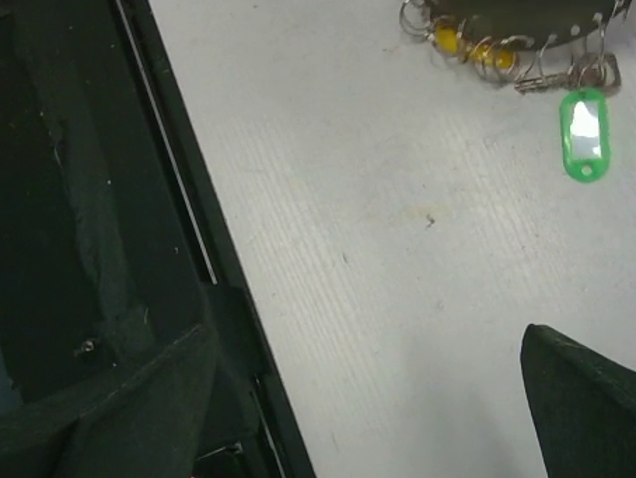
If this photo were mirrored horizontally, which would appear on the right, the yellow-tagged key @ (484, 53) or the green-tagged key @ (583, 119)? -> the yellow-tagged key
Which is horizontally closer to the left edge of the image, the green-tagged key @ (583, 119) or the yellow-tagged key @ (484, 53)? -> the yellow-tagged key
